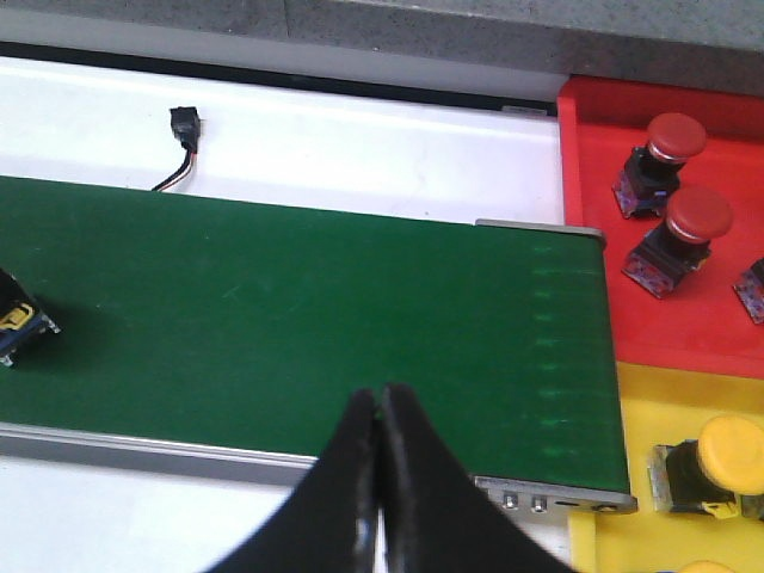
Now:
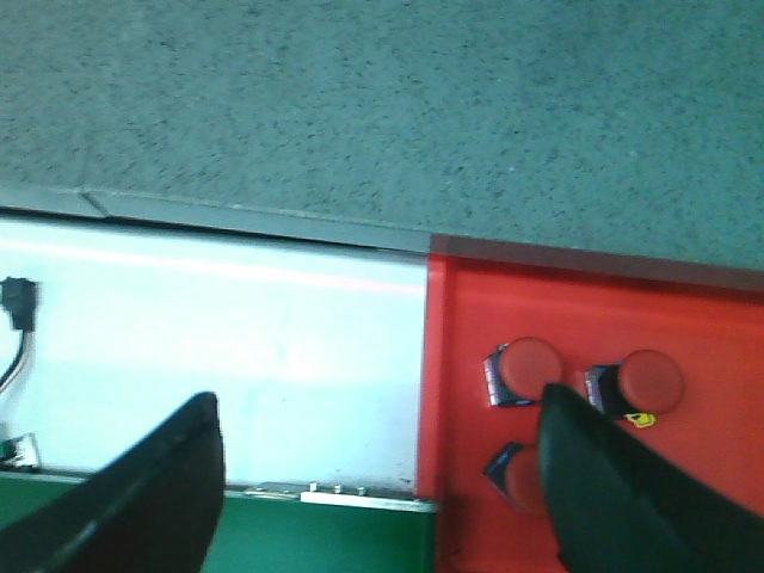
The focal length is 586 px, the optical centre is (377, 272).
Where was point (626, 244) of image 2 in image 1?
[748, 42]
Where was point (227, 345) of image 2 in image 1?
[374, 171]
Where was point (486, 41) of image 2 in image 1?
out of view
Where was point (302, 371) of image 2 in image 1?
[445, 191]
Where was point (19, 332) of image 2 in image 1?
[184, 151]
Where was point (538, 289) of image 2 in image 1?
hidden
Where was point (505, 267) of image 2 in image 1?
[622, 121]
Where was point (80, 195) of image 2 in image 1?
[277, 0]
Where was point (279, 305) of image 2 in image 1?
[419, 144]
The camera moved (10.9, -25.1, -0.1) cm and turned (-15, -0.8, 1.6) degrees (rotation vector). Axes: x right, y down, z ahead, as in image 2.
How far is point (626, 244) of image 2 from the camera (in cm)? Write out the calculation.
Same point in image 1: (748, 42)
Lens distortion: small
Without the rotation = (748, 42) rotated by (15, 0.8, -1.6) degrees = (811, -177)
Disparity in y = -177 - 244 = -421 px
Pixels from centre = -177 - 272 = -449 px
Depth = (focal length · move down - pixels from centre · move ahead) / disparity = (586 · (-25.1) - (-449) · (-0.1)) / (-421) = (-14708.6 - 44.9) / (-421) = -14753.5 / (-421) = 35.0 cm
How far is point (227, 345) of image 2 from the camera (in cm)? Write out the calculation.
Same point in image 1: (374, 171)
Lens distortion: small
Without the rotation = (374, 171) rotated by (15, 0.8, -1.6) degrees = (377, 2)
Disparity in y = 2 - 345 = -343 px
Pixels from centre = 2 - 272 = -270 px
Depth = (focal length · move down - pixels from centre · move ahead) / disparity = (586 · (-25.1) - (-270) · (-0.1)) / (-343) = (-14708.6 - 27) / (-343) = -14735.6 / (-343) = 43.0 cm
